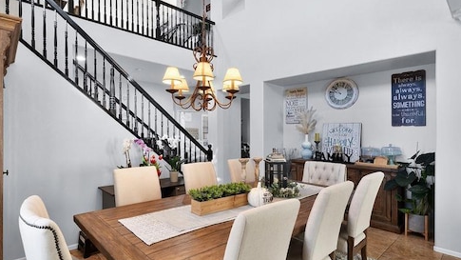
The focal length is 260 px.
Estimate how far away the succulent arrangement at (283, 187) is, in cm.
242.0
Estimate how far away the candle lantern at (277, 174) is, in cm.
255.7
